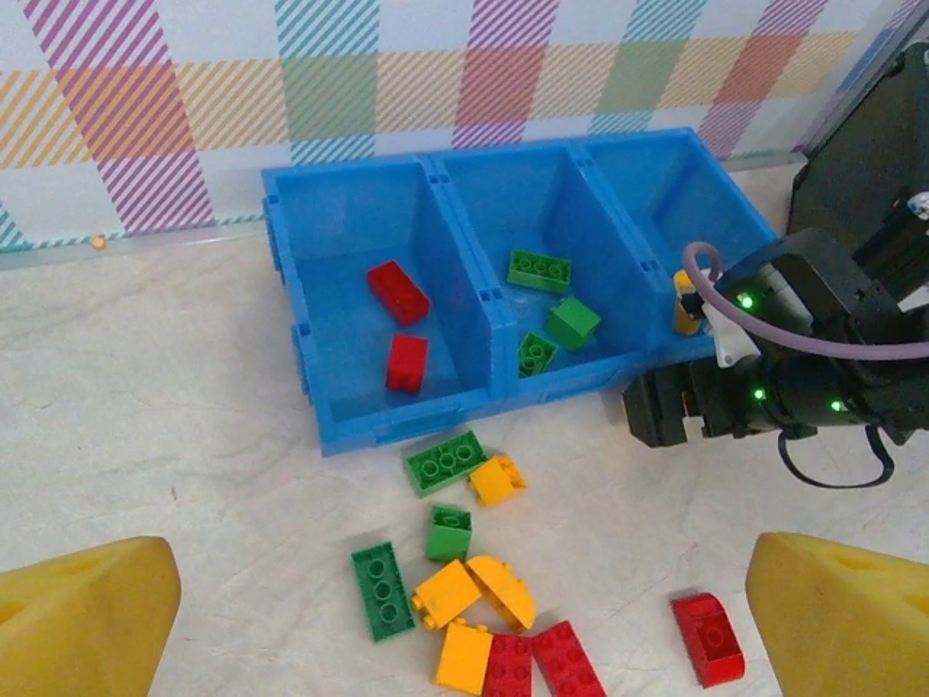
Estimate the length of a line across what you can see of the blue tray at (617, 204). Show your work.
Physical span: about 24.7 cm
Edges: (503, 148), (555, 398)
Span in pixels = sqrt((555 - 503)^2 + (398 - 148)^2) = 255 px
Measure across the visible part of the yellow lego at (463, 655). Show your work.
Physical span: about 3.2 cm
Edges: (441, 650), (486, 661)
Span in pixels = sqrt((486 - 441)^2 + (661 - 650)^2) = 46 px
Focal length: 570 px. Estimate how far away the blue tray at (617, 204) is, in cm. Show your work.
Distance = focal length * physical span / span in pixels = 570 * 24.7 / 255 = 55.2 cm
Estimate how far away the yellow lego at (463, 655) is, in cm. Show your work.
Distance = focal length * physical span / span in pixels = 570 * 3.2 / 46 = 39.7 cm
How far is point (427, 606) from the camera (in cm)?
40.2
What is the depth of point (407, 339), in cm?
51.2
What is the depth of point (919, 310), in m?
0.336
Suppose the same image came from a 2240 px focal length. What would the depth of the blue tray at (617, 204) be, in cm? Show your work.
Distance = focal length * physical span / span in pixels = 2240 * 24.7 / 255 = 217.0 cm
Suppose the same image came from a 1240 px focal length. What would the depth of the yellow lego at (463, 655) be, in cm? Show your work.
Distance = focal length * physical span / span in pixels = 1240 * 3.2 / 46 = 86.3 cm
